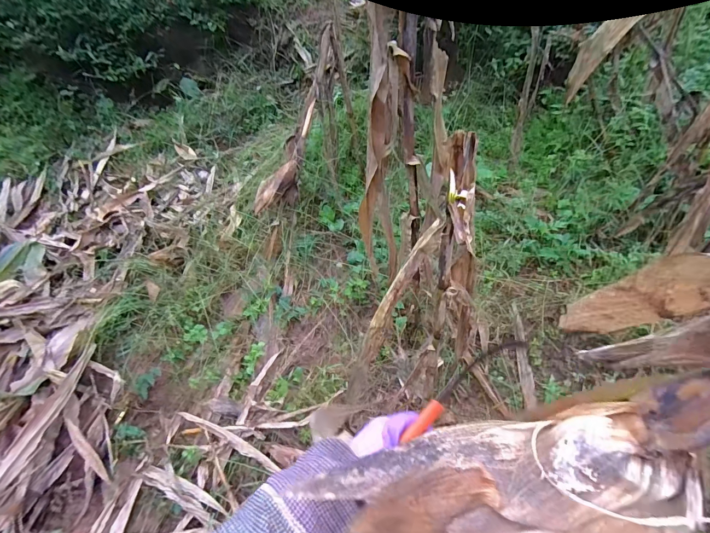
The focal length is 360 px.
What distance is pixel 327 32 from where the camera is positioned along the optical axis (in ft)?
4.96

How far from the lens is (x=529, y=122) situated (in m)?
1.91

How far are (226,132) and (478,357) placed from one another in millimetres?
2059

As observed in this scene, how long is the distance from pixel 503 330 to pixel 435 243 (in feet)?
2.56

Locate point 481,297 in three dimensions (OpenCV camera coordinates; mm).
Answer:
(492, 120, 1409)

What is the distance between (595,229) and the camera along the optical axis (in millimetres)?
1480

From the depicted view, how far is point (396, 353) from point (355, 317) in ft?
0.76

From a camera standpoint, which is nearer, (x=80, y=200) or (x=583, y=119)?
(x=583, y=119)

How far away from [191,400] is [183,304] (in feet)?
1.26

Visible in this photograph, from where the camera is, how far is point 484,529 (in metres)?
0.23

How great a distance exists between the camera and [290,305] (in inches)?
58.43

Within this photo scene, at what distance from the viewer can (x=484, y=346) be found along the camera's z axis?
131.4 cm

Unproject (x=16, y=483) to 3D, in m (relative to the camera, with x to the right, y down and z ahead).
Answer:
(-1.092, 0.699, 1.169)

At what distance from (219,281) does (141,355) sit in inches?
16.10

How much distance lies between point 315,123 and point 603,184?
4.512 feet

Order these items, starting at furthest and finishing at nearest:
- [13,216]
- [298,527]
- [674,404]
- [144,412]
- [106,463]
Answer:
[13,216] → [144,412] → [106,463] → [298,527] → [674,404]

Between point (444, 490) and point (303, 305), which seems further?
point (303, 305)

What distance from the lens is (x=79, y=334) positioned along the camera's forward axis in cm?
151.0

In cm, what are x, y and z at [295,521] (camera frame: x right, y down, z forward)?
(-5.5, 23.3, 33.1)

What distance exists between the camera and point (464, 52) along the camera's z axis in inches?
85.11

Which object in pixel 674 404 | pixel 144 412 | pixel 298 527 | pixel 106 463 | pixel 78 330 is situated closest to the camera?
pixel 674 404

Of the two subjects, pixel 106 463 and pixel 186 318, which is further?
pixel 186 318

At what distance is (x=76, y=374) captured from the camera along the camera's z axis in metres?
1.38
